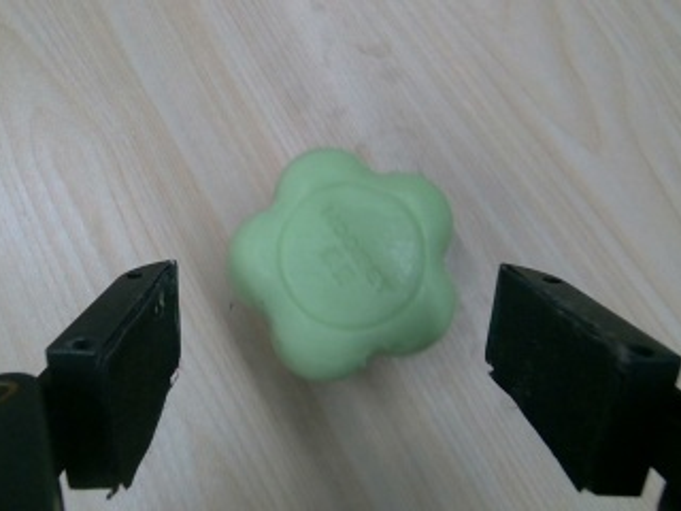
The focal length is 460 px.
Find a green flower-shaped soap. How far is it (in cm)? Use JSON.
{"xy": [337, 269], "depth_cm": 12.0}
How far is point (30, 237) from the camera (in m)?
0.154
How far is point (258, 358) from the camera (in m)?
0.152
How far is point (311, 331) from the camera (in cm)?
11.8
